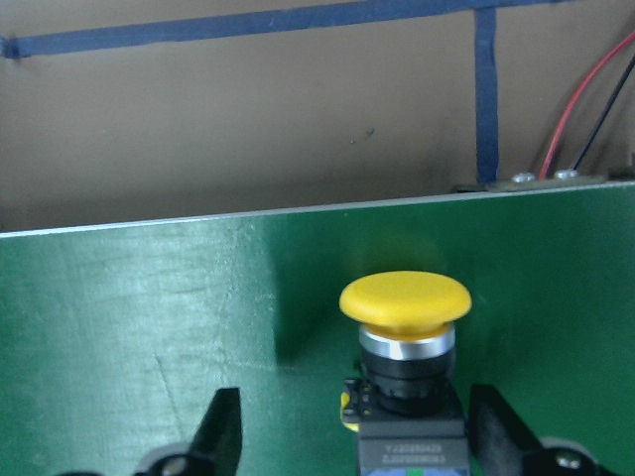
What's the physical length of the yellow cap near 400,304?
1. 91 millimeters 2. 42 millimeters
2

